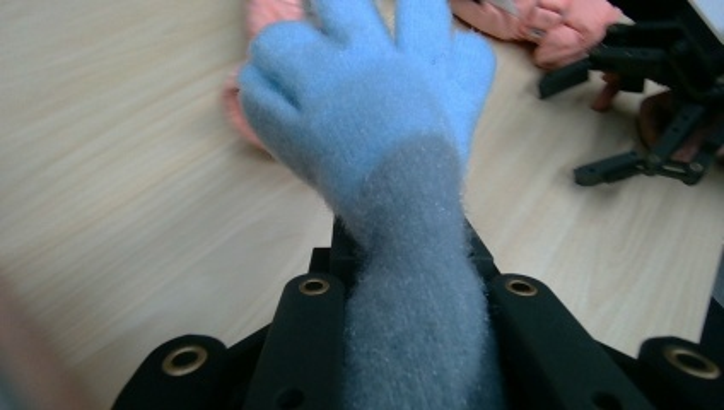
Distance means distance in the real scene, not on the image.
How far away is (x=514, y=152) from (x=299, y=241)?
0.594 feet

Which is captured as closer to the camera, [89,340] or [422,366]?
[422,366]

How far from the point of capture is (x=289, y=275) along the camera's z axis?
8.20 inches

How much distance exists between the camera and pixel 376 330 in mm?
66

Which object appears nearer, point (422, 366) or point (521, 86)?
point (422, 366)

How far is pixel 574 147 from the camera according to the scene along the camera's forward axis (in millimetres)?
304

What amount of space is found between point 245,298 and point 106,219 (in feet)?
0.29

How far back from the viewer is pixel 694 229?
29.0 cm

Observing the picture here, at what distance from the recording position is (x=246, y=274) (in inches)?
8.03

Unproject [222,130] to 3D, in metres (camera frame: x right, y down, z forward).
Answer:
(-0.092, -0.049, 0.243)

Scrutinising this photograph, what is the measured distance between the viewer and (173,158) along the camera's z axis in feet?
0.75

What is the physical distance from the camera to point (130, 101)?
0.789 ft

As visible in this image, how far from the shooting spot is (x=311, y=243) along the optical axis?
21.9 centimetres

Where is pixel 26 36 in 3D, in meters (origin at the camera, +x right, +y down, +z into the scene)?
(-0.224, -0.113, 0.247)

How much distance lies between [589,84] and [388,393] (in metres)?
0.38

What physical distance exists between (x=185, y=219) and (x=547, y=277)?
0.23 meters

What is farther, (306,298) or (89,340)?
(89,340)

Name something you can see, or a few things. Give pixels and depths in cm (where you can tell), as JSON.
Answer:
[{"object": "table", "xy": [127, 154], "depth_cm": 22.3}, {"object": "cuff", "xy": [417, 289]}]
